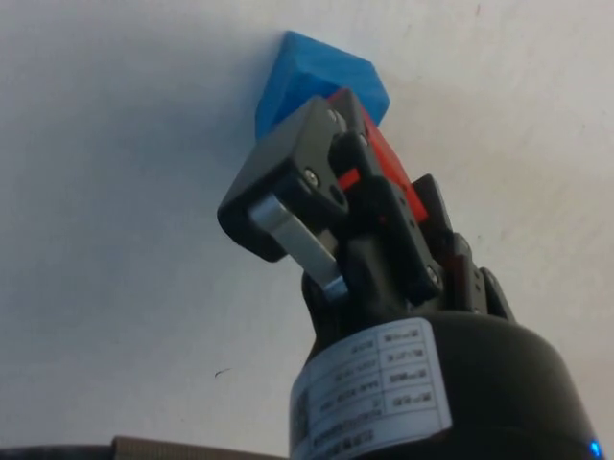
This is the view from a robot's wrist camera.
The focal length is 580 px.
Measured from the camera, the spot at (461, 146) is 352 mm away.
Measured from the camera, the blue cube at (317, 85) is 269 mm away.
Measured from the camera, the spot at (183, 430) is 504 mm away.
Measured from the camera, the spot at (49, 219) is 359 mm away.
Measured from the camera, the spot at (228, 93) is 318 mm away.
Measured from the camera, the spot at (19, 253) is 373 mm away.
